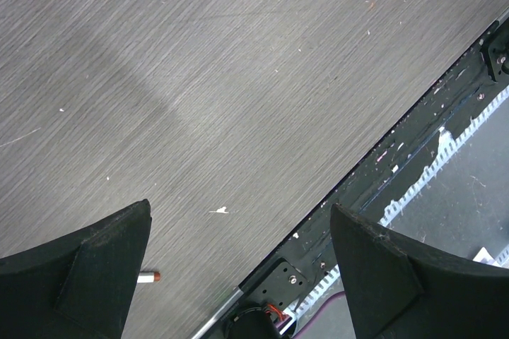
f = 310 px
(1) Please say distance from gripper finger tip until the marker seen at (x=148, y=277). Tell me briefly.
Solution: Measured at the fingertips, my distance to the marker seen at (x=148, y=277) is 23.7 centimetres.
